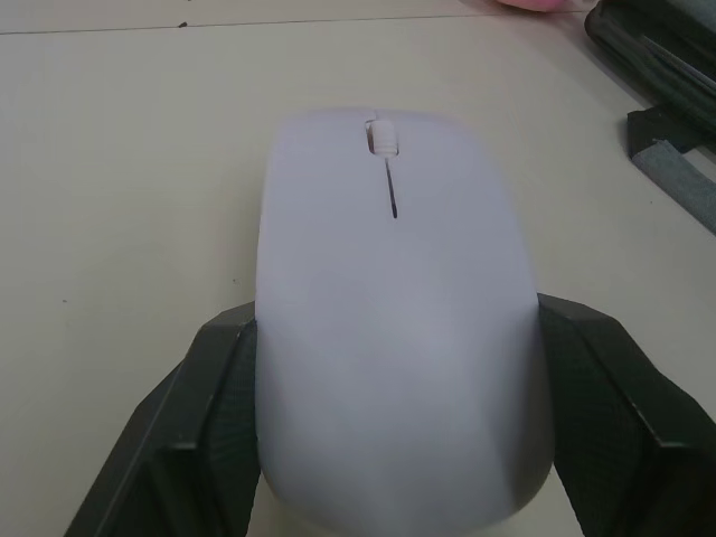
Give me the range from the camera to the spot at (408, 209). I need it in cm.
9.9 centimetres
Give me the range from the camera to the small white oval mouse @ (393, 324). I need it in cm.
8.1 centimetres
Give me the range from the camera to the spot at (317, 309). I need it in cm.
8.3 centimetres
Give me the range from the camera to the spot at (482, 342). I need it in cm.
8.2 centimetres
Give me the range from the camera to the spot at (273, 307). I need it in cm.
8.5 centimetres
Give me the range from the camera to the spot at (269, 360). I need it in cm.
8.0 centimetres
